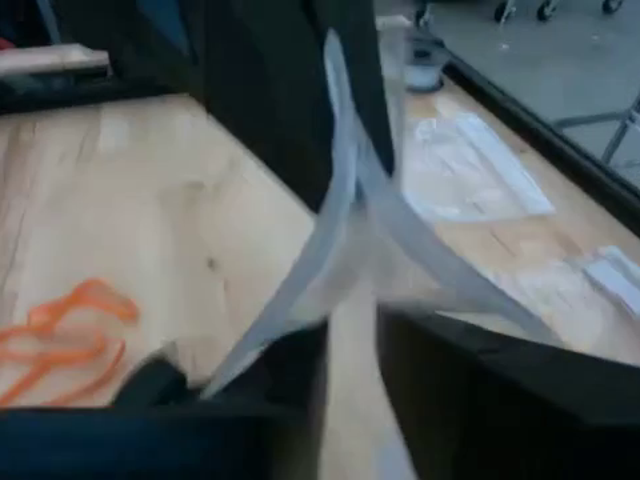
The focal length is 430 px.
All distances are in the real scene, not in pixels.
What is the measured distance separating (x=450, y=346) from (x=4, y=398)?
0.848ft

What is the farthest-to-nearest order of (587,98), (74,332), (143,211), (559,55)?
1. (559,55)
2. (587,98)
3. (143,211)
4. (74,332)

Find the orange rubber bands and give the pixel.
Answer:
(48,343)

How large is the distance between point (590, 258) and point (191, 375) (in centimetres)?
28.8

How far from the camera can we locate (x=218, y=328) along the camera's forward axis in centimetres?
26.5

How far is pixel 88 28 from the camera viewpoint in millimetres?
91

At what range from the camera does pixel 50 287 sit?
28.4 cm

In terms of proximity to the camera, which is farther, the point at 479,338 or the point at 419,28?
the point at 419,28

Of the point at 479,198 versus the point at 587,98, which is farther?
the point at 587,98

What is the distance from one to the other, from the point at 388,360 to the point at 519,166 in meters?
0.36

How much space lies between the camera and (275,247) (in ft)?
1.04

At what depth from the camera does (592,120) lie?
193.1 cm

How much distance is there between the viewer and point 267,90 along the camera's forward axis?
0.06m

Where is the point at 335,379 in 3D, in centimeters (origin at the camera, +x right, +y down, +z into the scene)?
(0.8, 7.8, 24.2)

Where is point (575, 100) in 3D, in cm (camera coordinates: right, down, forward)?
(121.9, -66.6, 208.4)

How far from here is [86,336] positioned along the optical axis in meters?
0.26

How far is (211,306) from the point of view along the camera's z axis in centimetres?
27.8

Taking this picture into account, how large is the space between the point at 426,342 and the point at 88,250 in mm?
299
